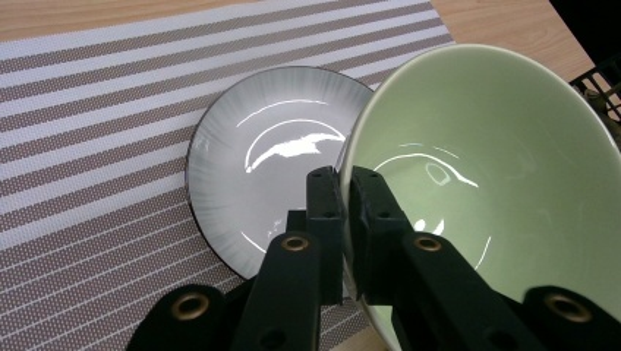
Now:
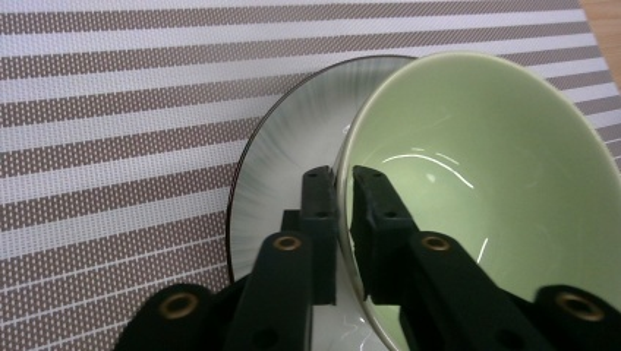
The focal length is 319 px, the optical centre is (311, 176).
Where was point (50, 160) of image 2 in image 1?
[67, 170]
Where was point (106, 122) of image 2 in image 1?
[99, 141]
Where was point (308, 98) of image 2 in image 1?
[228, 104]
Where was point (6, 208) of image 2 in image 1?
[45, 203]
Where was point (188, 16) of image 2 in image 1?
[142, 64]
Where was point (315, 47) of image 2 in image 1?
[234, 70]
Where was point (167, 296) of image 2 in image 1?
on the gripper
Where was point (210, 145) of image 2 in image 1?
[170, 146]
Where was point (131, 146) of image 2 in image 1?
[117, 154]
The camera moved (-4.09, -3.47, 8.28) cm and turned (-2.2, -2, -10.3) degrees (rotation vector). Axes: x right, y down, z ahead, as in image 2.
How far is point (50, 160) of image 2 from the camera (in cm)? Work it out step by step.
In image 1: (67, 170)
Lens distortion: small
Corrected for the turn = (67, 170) rotated by (2.2, 2, 10.3) degrees = (89, 116)
Parallax in y = 116 - 160 = -44 px
Pixels from centre = 116 - 176 = -60 px
Depth = (focal length * move down - pixels from centre * move ahead) / parallax = (319 * (-3.47) - (-60) * 8.28) / (-44) = (-1106.93 - (-496.8)) / (-44) = -610.13 / (-44) = 13.9 cm
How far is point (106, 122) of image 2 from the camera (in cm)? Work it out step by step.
In image 1: (99, 141)
Lens distortion: small
Corrected for the turn = (99, 141) rotated by (2.2, 2, 10.3) degrees = (124, 94)
Parallax in y = 94 - 122 = -28 px
Pixels from centre = 94 - 176 = -82 px
Depth = (focal length * move down - pixels from centre * move ahead) / parallax = (319 * (-3.47) - (-82) * 8.28) / (-28) = (-1106.93 - (-678.96)) / (-28) = -427.97 / (-28) = 15.3 cm
